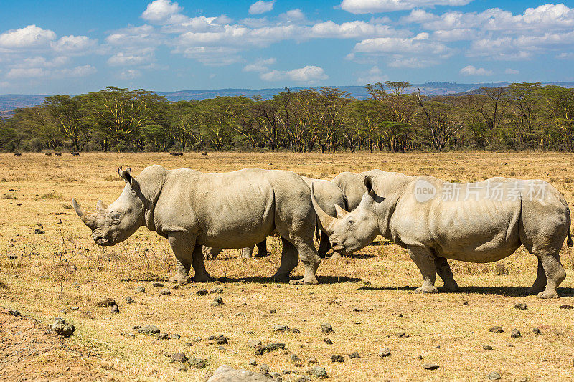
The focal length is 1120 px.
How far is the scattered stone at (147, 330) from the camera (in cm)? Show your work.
Endpoints: (136, 330), (159, 328)
Actual span: about 27.2 cm
Span in pixels = sqrt((159 - 136)^2 + (330 - 328)^2) = 23 px
Depth = focal length * actual span / span in pixels = 1120 * 27.2 / 23 = 1324.5 cm
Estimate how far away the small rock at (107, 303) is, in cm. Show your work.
Endpoints: (96, 304), (115, 301)
Actual span: about 26.8 cm
Span in pixels = sqrt((115 - 96)^2 + (304 - 301)^2) = 19 px
Depth = focal length * actual span / span in pixels = 1120 * 26.8 / 19 = 1579.8 cm
